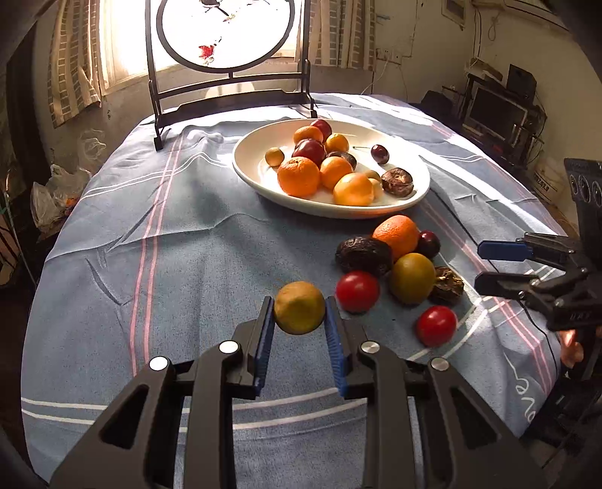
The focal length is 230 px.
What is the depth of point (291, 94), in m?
0.47
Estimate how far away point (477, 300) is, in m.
0.16
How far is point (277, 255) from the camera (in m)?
0.20
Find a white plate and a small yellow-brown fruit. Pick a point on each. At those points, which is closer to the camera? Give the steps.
White plate: at (331, 210), depth ~ 19.6 cm
Small yellow-brown fruit: at (298, 308), depth ~ 10.8 cm
Comparison: 10.8 < 19.6
Answer: small yellow-brown fruit
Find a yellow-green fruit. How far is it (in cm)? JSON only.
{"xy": [412, 277], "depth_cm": 15.4}
